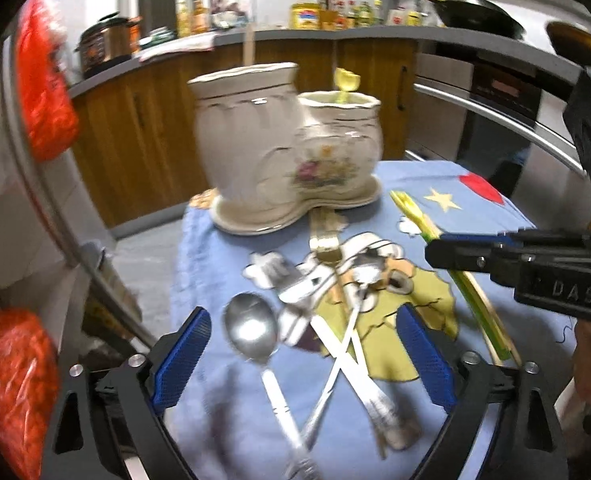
Q: please estimate depth for the steel spoon located at (252,333)
Answer in inches. A rough figure will do.
A: That's 6 inches.
Q: Determine the distance from the gold fork located at (324,241) to point (389,225). Answer in inches. A rough figure will do.
A: Estimated: 3 inches.
Q: Depth of the oven located at (483,109) from the viewer (inches)? A rough figure will do.
A: Estimated at 14 inches.
Q: Roughly how far is point (469,346) from the steel spoon located at (252,333) in the actual scene (inches)? A rough figure will do.
A: The distance is about 6 inches.
